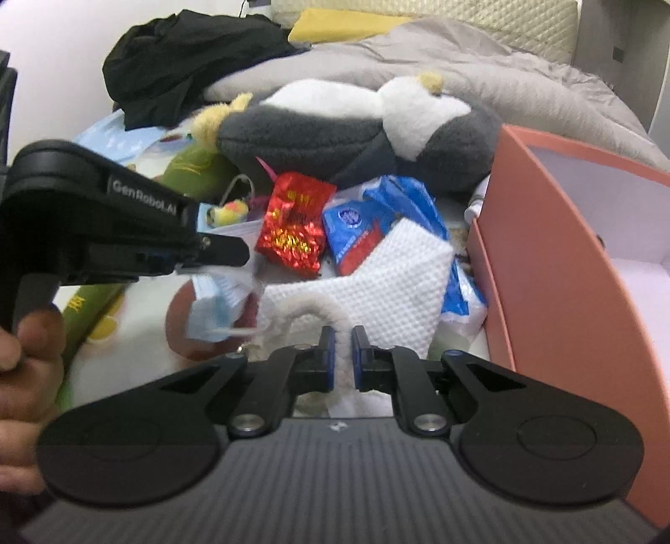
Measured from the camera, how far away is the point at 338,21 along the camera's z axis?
4.247 ft

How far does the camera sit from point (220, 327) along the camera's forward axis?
20.1cm

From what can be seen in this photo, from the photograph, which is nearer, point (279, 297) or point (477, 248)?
point (279, 297)

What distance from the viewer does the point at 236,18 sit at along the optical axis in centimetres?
63.4

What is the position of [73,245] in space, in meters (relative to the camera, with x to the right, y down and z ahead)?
(-0.102, -0.006, 0.086)

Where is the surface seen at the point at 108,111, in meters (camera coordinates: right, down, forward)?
(-1.089, -0.695, 1.032)

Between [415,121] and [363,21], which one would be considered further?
[363,21]

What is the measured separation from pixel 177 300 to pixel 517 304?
250 mm

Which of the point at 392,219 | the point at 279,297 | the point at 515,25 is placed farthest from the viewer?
the point at 515,25

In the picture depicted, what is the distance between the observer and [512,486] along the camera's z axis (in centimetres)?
3.4

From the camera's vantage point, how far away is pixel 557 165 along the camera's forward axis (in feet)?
0.654

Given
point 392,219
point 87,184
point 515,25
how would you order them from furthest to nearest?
1. point 515,25
2. point 392,219
3. point 87,184

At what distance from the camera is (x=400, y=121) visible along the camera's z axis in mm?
265

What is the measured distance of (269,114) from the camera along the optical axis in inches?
9.98

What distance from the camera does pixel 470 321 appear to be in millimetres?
198

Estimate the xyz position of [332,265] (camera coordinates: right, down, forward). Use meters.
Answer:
(-0.007, 0.005, 0.256)

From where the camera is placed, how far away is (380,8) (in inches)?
52.13

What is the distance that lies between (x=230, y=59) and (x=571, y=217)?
0.714 meters

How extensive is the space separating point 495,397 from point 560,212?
110mm

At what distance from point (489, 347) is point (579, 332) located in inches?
3.82

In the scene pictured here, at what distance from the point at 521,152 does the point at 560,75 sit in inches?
39.37

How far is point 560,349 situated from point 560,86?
0.624m
